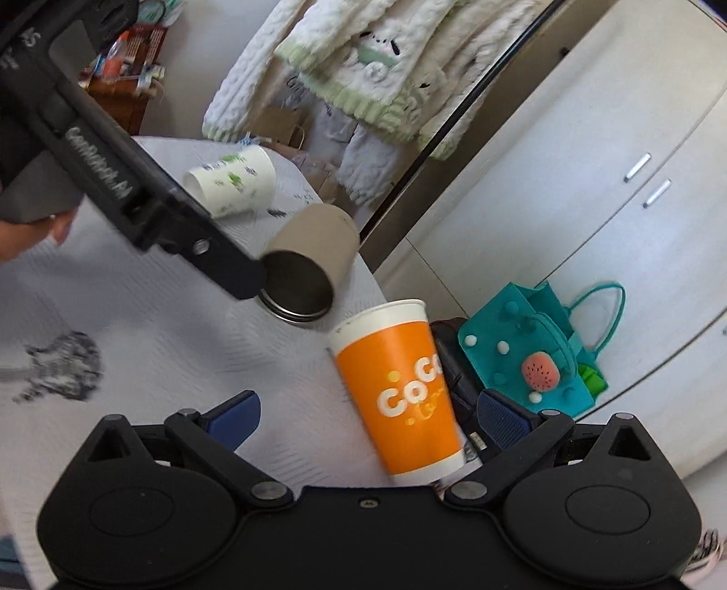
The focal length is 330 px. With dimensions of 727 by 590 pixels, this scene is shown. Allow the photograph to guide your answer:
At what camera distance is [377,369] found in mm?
243

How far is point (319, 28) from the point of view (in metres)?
0.45

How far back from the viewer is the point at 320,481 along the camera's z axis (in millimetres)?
222

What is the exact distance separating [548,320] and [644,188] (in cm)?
44.9

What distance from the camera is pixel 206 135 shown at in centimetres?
81.5

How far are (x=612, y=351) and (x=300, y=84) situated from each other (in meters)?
1.49

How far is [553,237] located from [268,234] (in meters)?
0.65

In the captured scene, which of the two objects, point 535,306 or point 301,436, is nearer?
point 301,436

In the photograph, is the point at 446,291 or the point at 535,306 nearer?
the point at 535,306

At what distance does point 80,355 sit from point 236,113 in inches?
34.08

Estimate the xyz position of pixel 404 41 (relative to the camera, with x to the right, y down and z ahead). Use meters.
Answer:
(0.074, -0.544, 0.502)

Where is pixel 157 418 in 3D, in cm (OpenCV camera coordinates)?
(-13.5, 6.5, 18.1)

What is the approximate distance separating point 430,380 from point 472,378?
0.49 meters

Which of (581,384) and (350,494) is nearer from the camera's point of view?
(350,494)

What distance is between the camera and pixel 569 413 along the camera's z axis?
1.801 feet

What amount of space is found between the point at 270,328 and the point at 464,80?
78.3cm

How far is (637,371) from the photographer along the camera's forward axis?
0.60m

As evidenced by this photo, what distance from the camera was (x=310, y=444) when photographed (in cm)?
23.6

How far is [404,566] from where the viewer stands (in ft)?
0.13

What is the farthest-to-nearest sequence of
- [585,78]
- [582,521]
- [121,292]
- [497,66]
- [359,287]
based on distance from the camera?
[585,78] → [497,66] → [359,287] → [121,292] → [582,521]

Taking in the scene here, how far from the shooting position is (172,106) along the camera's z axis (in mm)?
1031

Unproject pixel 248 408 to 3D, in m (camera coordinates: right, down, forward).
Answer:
(-0.043, 0.034, 0.116)

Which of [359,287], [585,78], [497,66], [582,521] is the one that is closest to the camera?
[582,521]
